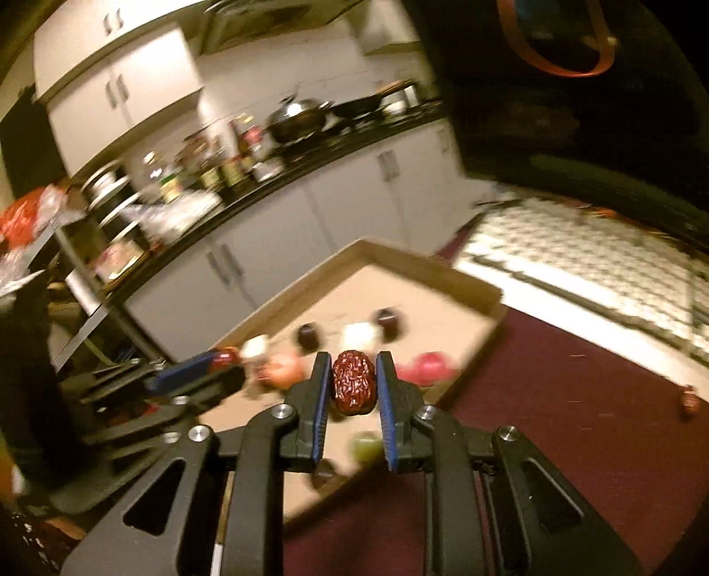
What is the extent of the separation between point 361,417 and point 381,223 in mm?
1003

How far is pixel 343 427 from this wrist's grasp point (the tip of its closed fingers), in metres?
0.090

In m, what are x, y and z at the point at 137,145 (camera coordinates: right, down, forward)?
(-0.959, -0.657, 0.804)

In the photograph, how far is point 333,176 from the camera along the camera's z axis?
0.912 meters

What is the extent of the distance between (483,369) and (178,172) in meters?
1.241

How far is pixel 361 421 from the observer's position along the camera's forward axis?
7.49 inches

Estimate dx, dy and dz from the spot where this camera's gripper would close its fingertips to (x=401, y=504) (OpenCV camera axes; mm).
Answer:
(32, 102, 7)

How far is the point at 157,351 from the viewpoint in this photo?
767 mm

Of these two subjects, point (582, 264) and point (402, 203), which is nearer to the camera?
point (582, 264)

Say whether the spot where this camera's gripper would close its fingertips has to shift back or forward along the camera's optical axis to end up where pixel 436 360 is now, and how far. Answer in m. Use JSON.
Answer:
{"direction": "forward", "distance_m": 0.053}

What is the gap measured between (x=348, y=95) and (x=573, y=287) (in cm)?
157.0

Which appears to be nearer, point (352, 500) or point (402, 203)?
point (352, 500)

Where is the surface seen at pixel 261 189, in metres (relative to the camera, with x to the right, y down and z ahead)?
(-0.283, -0.324, 0.787)

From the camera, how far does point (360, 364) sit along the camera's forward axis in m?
0.115

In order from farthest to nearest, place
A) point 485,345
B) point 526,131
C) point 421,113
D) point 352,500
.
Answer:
1. point 421,113
2. point 526,131
3. point 485,345
4. point 352,500

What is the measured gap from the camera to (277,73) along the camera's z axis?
40.07 inches

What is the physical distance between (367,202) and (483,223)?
2.644 ft

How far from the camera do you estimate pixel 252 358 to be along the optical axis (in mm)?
248

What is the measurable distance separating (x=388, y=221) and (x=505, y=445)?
3.715 ft

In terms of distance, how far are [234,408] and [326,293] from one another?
6.59 inches

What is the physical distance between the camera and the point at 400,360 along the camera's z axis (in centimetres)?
22.2

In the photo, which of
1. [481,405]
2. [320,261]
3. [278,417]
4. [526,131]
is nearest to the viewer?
[278,417]

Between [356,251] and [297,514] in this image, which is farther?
[356,251]

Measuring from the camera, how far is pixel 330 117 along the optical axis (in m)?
1.180

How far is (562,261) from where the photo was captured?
0.205 meters

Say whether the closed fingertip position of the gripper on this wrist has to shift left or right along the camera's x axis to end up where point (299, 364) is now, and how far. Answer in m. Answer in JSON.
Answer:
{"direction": "left", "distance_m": 0.046}

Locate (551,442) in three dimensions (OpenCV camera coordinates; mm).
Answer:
(136, 102, 127)
